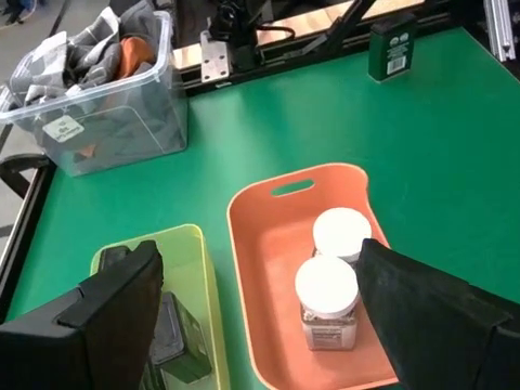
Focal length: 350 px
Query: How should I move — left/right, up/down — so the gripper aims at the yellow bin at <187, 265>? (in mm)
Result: 57 millimeters left, 164 millimeters down.
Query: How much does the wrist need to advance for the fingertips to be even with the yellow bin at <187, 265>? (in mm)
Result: 274 millimeters.
